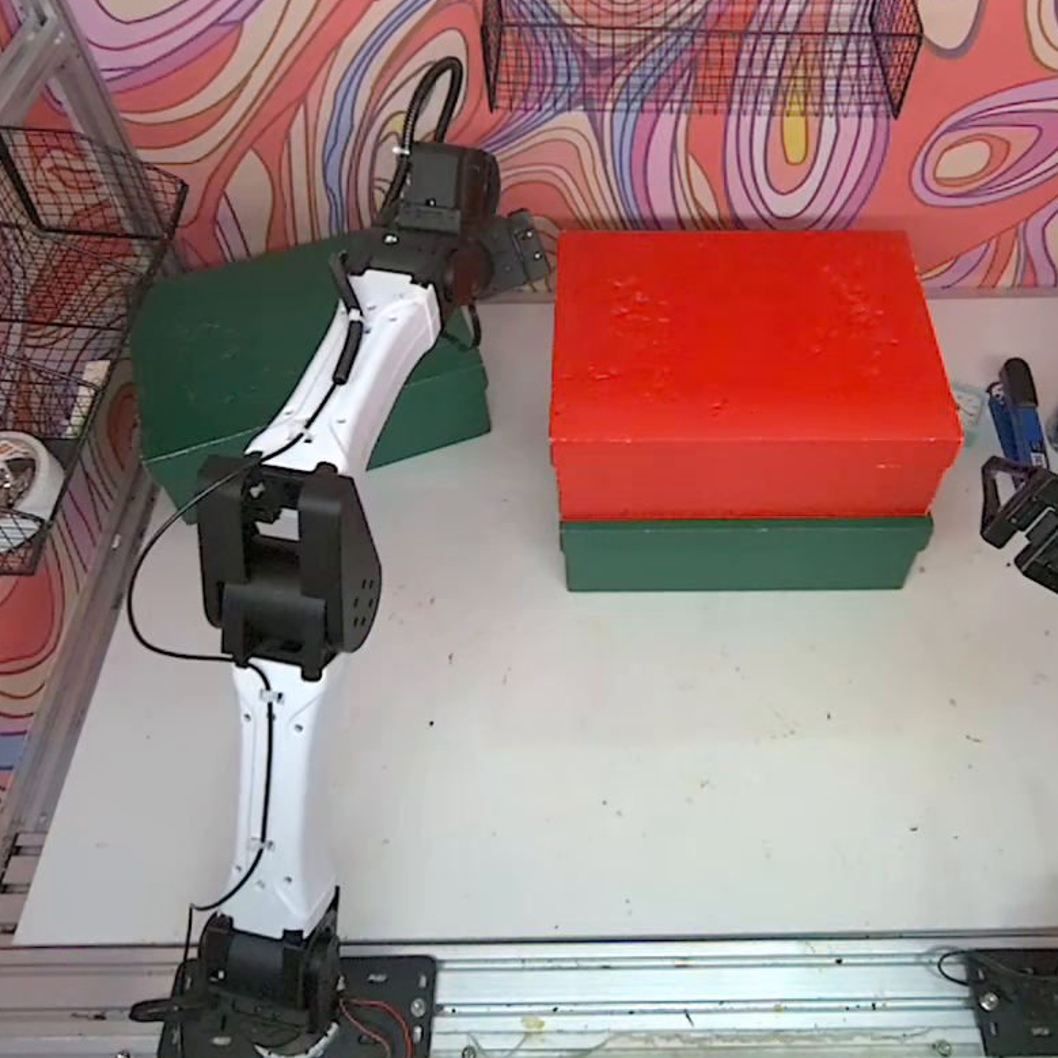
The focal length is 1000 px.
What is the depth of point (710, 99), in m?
1.076
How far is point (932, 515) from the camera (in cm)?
88.9
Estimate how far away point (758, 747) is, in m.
0.882
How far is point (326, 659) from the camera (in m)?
0.606
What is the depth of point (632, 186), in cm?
115.0
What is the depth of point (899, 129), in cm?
110.0
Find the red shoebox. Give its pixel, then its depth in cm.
(687, 382), 83.0 cm
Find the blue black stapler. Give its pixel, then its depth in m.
(1013, 405), 1.076 m
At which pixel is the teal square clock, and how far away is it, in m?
(974, 418), 1.079 m
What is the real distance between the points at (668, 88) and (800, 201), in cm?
21.5
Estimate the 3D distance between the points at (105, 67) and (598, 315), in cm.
58.5
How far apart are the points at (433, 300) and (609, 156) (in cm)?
47.1
